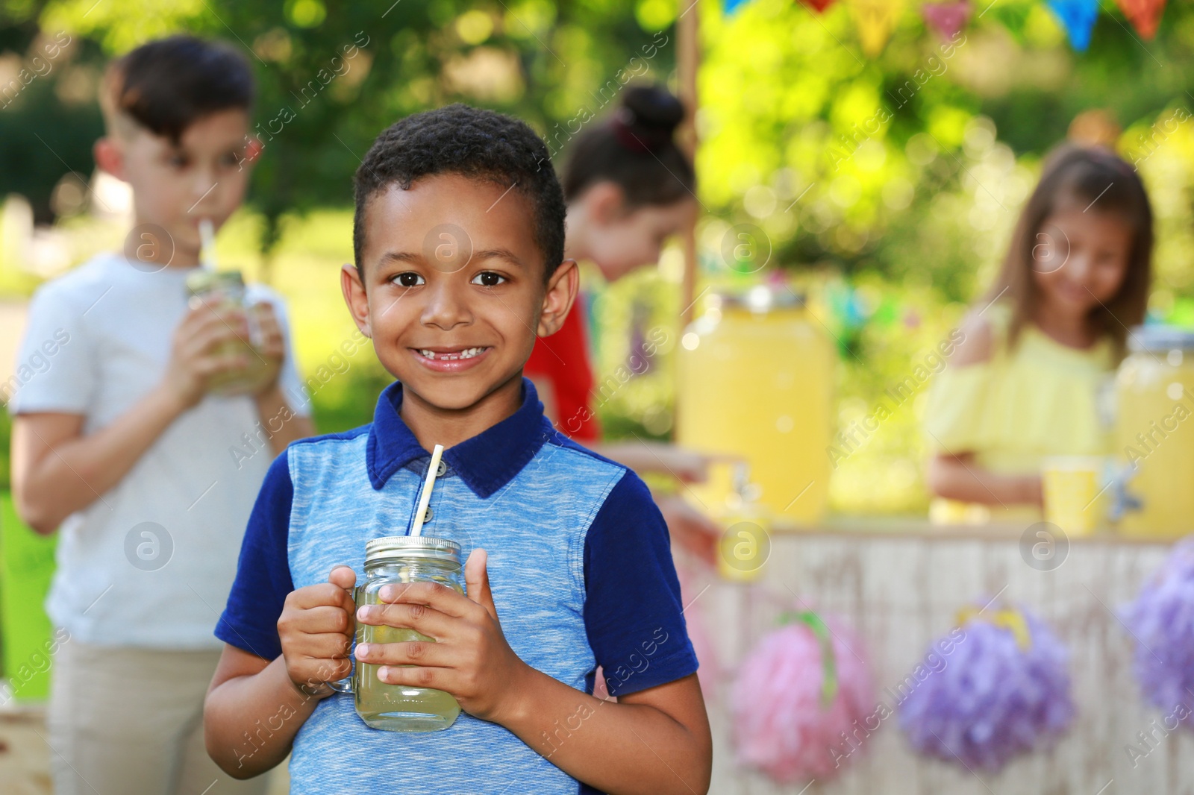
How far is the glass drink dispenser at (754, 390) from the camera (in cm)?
386.1
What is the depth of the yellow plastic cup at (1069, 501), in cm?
377.0
